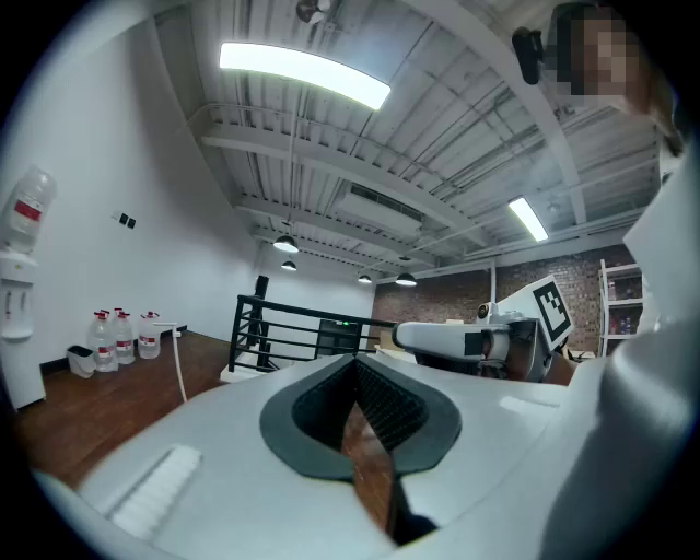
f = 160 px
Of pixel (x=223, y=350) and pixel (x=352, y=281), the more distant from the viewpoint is pixel (x=352, y=281).
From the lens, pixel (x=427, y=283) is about 5.1 m away.
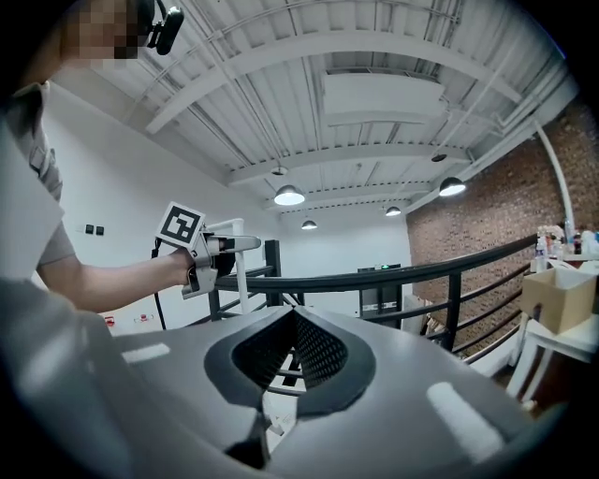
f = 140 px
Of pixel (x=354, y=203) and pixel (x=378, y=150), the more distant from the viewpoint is pixel (x=354, y=203).
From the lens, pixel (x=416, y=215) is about 4.6 m away.
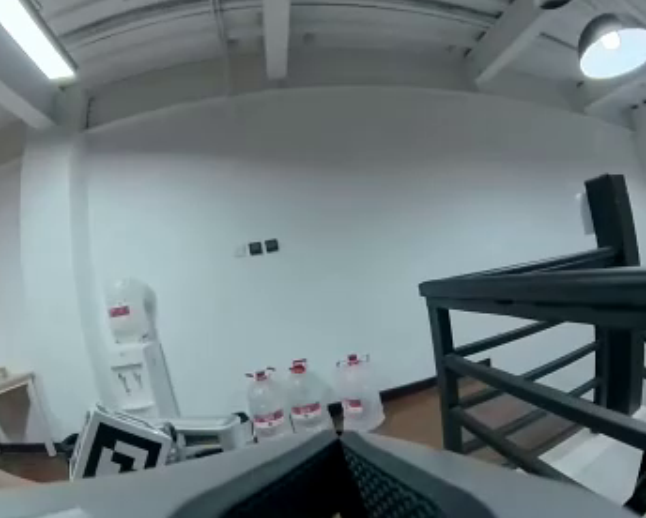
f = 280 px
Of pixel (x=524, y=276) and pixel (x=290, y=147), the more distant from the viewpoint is pixel (x=290, y=147).
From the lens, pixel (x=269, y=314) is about 2.1 m away.
